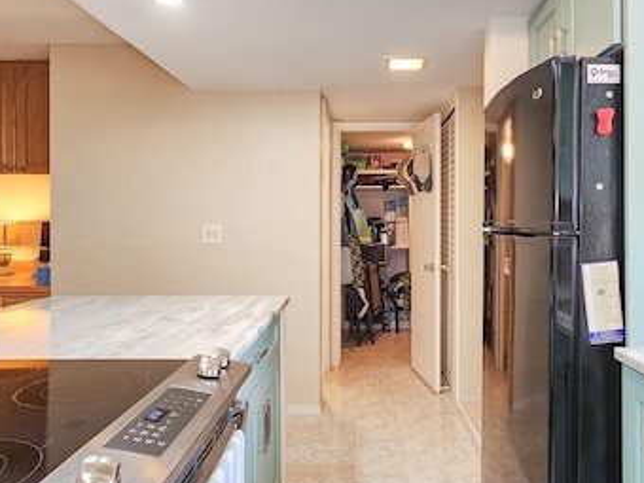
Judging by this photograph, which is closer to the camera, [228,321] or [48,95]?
[228,321]

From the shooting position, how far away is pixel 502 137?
1.89 metres

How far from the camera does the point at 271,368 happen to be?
2.20 m

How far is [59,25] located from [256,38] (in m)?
1.29

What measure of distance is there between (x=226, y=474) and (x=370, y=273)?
536 centimetres

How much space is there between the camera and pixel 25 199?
14.4ft

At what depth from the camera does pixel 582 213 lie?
1.51 m

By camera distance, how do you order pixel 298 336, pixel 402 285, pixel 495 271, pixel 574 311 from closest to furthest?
1. pixel 574 311
2. pixel 495 271
3. pixel 298 336
4. pixel 402 285

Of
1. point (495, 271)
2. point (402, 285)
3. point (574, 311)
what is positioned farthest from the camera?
point (402, 285)

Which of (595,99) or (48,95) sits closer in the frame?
(595,99)

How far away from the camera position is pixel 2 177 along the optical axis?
4415mm

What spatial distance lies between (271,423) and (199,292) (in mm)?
1736

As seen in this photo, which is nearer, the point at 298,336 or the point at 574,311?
the point at 574,311

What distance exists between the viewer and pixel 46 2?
3055mm

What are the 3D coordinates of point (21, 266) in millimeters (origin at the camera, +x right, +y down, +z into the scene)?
(-2149, 198, 4347)

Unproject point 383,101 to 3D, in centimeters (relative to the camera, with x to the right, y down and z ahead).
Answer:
(47, -102, 422)

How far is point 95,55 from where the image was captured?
12.3ft

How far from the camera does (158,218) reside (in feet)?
12.4

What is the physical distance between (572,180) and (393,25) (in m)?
1.37

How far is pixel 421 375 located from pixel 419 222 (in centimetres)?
127

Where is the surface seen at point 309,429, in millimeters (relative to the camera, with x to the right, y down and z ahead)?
(-64, 1170, 3453)

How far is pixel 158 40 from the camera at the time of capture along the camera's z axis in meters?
2.88

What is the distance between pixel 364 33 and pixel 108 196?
79.2 inches
